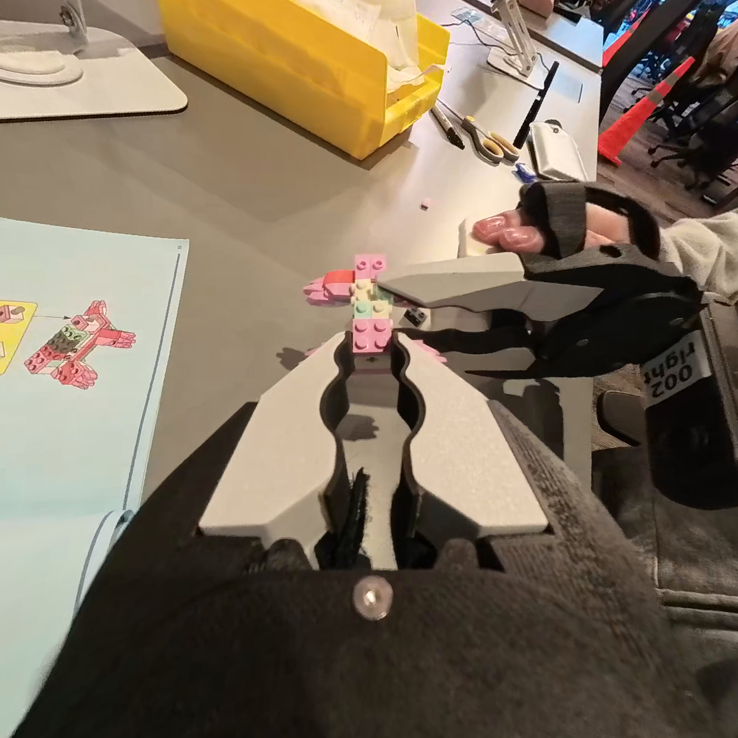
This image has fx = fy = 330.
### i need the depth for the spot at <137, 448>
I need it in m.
Roughly 0.18m.

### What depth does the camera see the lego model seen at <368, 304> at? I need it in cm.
Its depth is about 15cm.

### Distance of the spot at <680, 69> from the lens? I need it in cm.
The depth is 241cm.

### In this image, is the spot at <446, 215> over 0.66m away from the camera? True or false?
False

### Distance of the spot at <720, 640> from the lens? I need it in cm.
It's 15cm away.

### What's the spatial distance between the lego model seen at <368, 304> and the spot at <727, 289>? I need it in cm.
Around 30cm, point to point.

